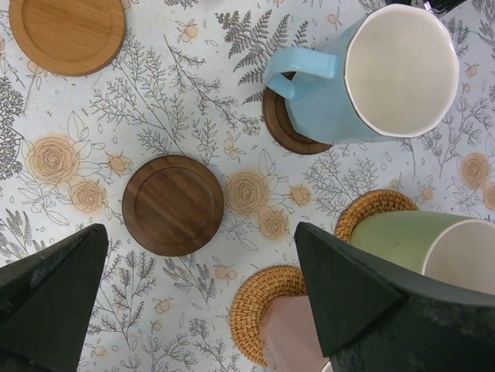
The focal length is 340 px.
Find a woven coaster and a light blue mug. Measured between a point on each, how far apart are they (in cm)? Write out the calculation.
Woven coaster: pixel (278, 282), depth ≈ 32.0 cm
Light blue mug: pixel (369, 92), depth ≈ 26.4 cm
Offset in the image plane ≈ 17.6 cm
Depth offset = 32.0 − 26.4 = 5.6 cm
Straight-line distance = √(offset in the image plane² + depth offset²) = √(17.6² + 5.6²) = 18.5 cm
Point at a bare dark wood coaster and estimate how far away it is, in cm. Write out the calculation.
Position in the image: (173, 201)
Edge pixels: (122, 206), (223, 206)
Size in the image = 223 − 122 = 101 px
Real size ≈ 9.0 cm
Distance = focal length × real size / size in the image = 340 × 9.0 / 101 = 30.3 cm
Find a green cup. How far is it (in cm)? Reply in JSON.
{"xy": [451, 247], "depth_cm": 27.9}
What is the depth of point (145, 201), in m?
0.29
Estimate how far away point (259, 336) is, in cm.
31.8
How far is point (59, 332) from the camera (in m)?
0.10
